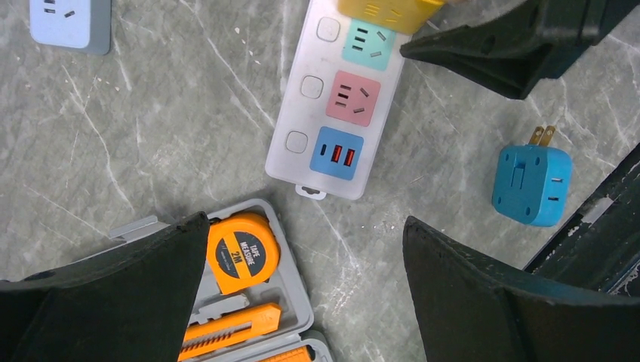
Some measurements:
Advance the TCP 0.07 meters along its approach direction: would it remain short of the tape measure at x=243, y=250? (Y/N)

N.

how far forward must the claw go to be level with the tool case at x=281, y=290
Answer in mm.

The gripper's remaining advance to be level with the tool case at x=281, y=290 is 25 millimeters.

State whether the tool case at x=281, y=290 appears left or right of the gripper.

The tool case at x=281, y=290 lies to the gripper's left.

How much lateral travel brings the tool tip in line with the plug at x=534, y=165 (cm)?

Relative to the jaws, the side-to-side position of the plug at x=534, y=165 is 15.7 centimeters to the right.

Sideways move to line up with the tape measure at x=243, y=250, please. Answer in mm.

The side-to-side move that centers the gripper on the tape measure at x=243, y=250 is 55 millimeters to the left.

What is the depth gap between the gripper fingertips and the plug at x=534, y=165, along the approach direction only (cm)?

Along the gripper's pointing direction, the plug at x=534, y=165 lies ahead of the fingertips by 7.4 centimeters.

